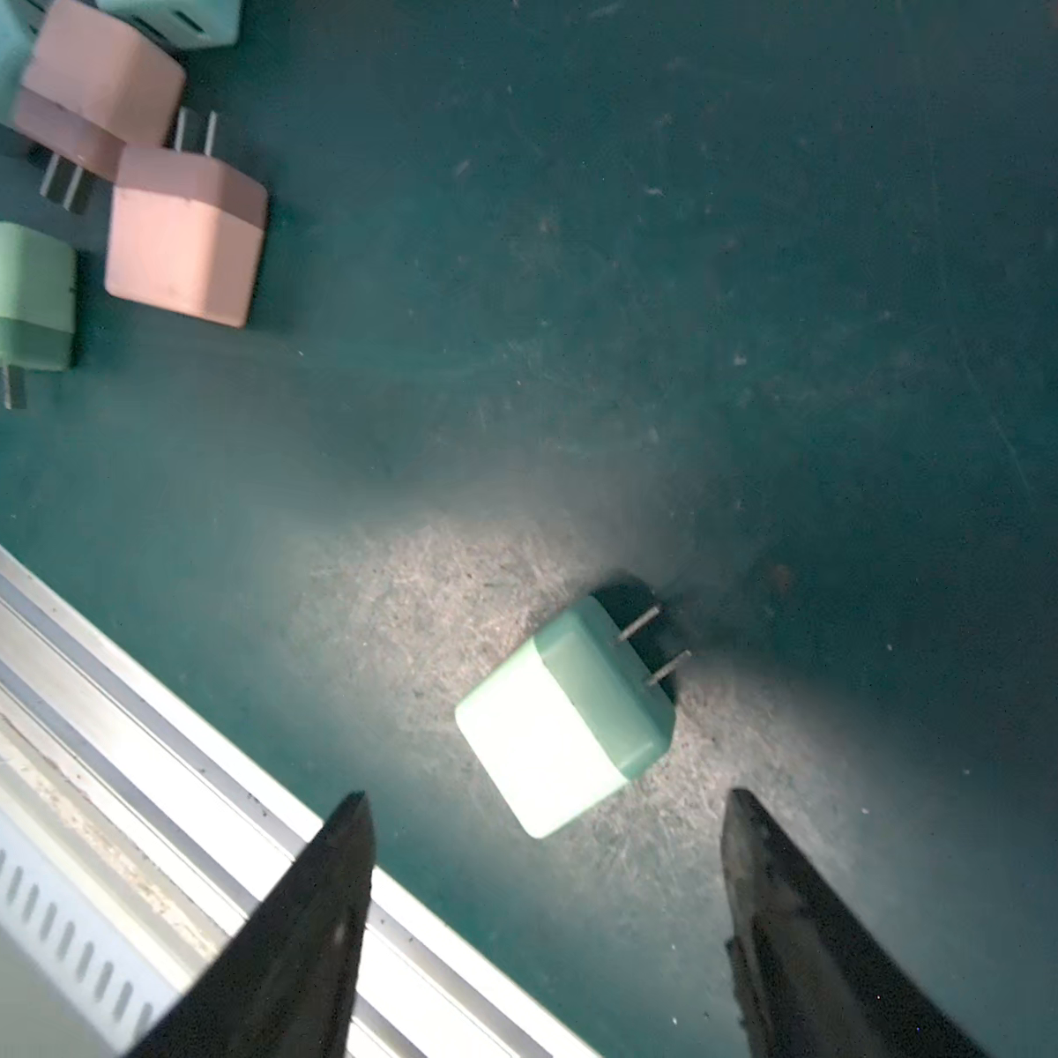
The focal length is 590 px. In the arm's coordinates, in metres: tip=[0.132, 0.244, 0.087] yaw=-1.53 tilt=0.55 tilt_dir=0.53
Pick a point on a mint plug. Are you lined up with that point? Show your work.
Mint plug: pixel (569, 723)
Where the gripper would land: (617, 727)
Offset right in the picture ≈ -0.012 m
Offset up in the picture ≈ 0.000 m
Picture right, in the arm's axes = (cos(yaw), sin(yaw)) = (cos(-1.53), sin(-1.53)) = (0.041, -0.999)
Picture up, in the arm's axes = (-sin(yaw), cos(yaw)) = (0.999, 0.041)
Move = offset right × picture right + offset up × picture up = -0.012 × (0.041, -0.999) + 0.000 × (0.999, 0.041) = (0.000, 0.012) m
Target = tip + move = (0.132, 0.244) + (0.000, 0.012) = (0.132, 0.256) m
Length of the move = √(0.000² + 0.012²) = 0.012 m
Lined up (within 0.02 m)? 0.012 < 0.02, so yes
